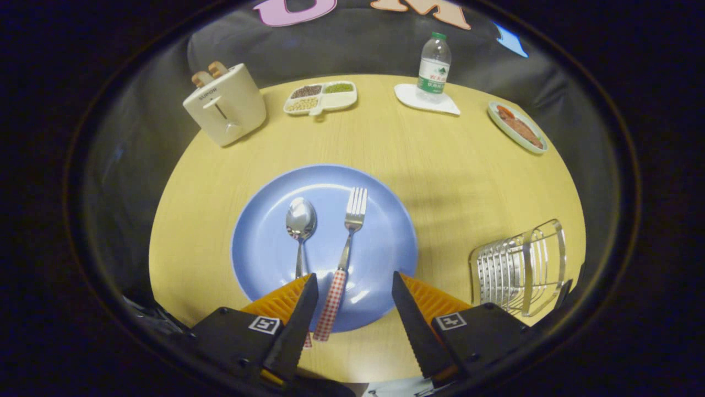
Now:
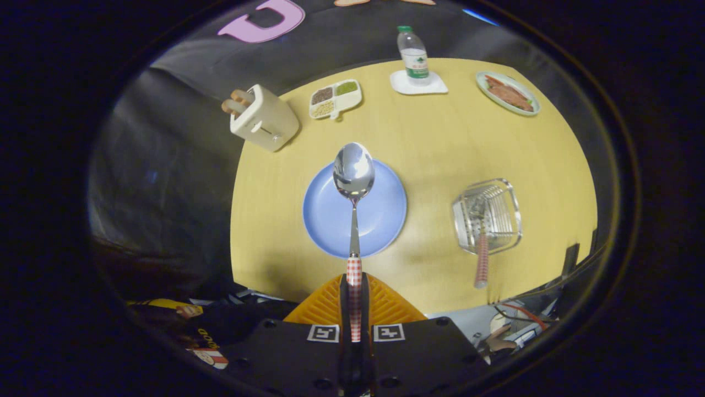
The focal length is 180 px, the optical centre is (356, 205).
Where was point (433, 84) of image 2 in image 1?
[443, 104]
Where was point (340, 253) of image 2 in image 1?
hidden
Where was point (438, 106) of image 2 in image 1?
[445, 127]
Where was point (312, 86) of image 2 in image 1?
[300, 82]
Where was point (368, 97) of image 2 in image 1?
[363, 102]
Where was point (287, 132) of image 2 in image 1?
[247, 123]
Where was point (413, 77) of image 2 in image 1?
[424, 90]
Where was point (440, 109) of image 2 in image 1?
[447, 131]
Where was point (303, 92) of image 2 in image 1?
[287, 88]
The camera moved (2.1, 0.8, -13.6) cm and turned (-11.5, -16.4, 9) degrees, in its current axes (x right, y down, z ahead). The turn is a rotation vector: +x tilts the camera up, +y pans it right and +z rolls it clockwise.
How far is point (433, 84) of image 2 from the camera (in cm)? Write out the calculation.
In image 1: (443, 104)
Lens distortion: too large to triangulate
Estimated depth ≈ 33.7 cm
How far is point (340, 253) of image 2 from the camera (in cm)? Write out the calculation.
In image 1: hidden, so can't triangulate
Estimated depth ≈ 31.7 cm
